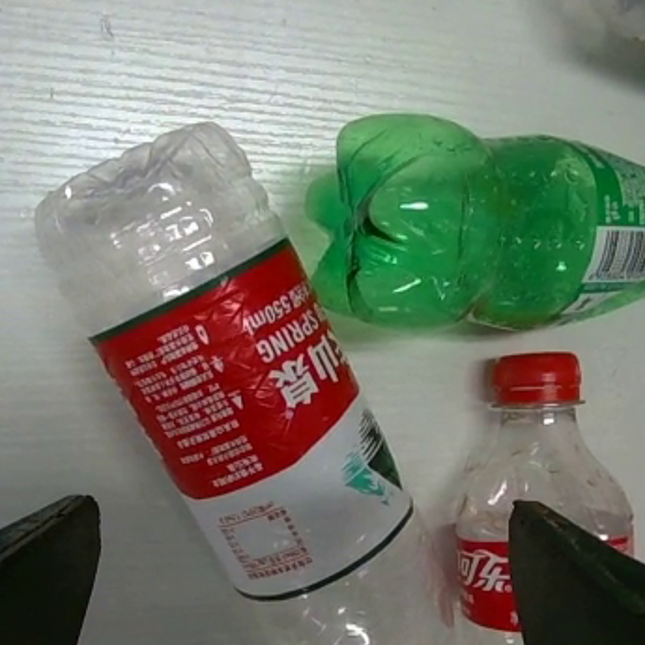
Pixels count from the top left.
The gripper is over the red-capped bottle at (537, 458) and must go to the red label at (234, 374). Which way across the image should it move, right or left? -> Left
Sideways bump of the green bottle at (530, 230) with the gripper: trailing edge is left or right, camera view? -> Left
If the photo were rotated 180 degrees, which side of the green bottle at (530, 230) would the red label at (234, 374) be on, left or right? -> Right
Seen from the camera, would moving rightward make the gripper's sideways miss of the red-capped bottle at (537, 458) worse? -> No
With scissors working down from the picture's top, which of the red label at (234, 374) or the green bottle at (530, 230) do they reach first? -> The green bottle
